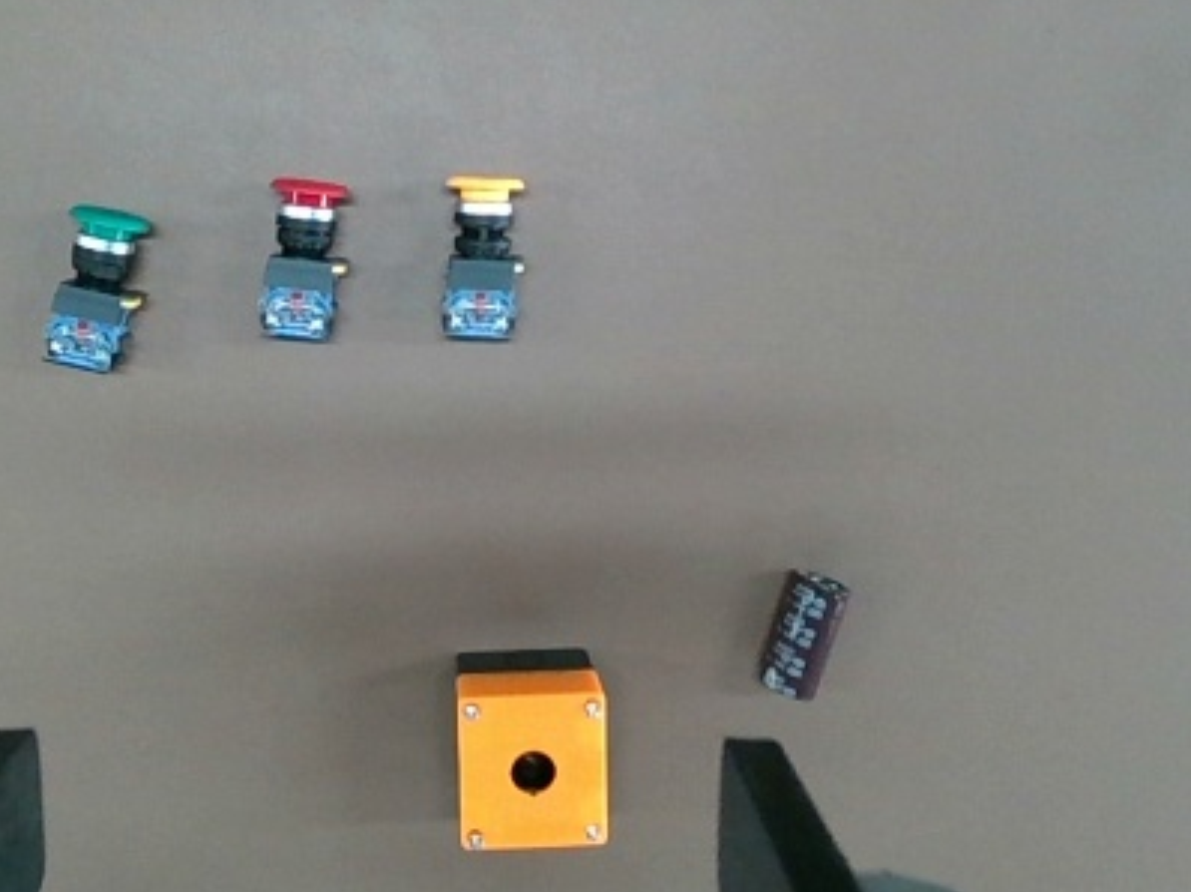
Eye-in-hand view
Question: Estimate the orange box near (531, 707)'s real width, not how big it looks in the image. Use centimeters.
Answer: approximately 7.1 cm

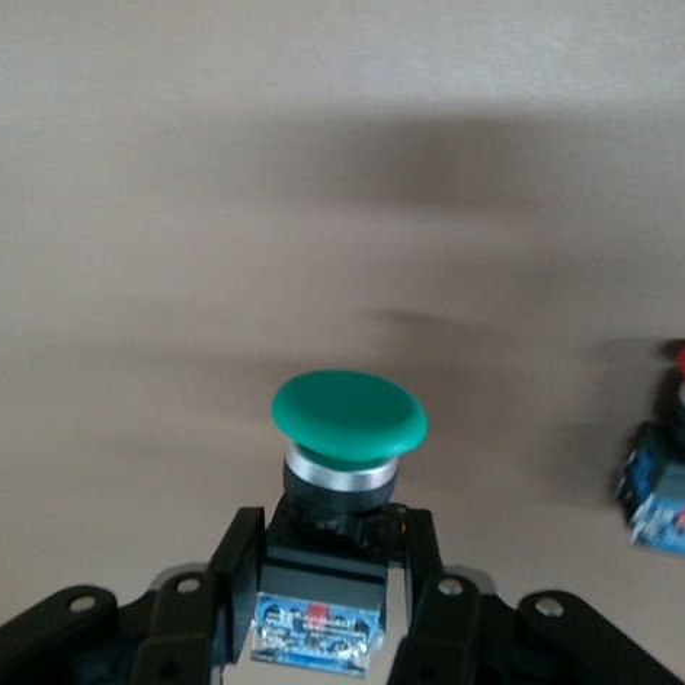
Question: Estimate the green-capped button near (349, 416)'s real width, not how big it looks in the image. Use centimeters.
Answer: approximately 3.8 cm

